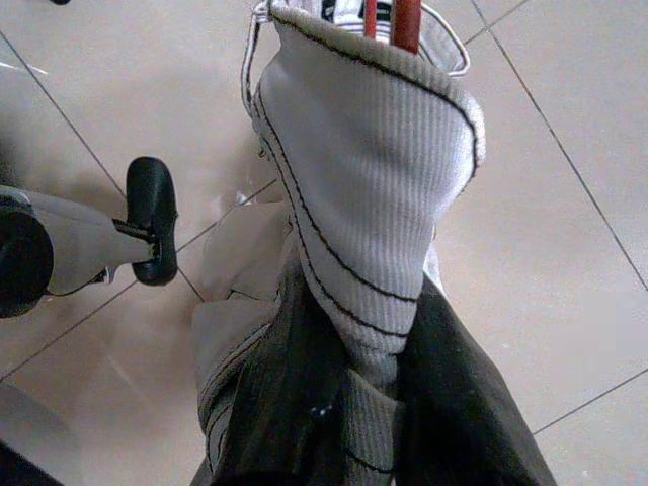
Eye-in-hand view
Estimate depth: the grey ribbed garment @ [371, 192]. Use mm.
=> Approximately 58 millimetres.
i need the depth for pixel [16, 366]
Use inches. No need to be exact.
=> About 27 inches from the camera.
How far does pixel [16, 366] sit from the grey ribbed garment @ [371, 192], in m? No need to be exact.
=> Straight line: 0.86 metres.
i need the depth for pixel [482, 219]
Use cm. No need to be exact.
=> It's 62 centimetres away.
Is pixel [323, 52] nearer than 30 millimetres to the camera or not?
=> no
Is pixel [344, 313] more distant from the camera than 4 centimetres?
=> yes
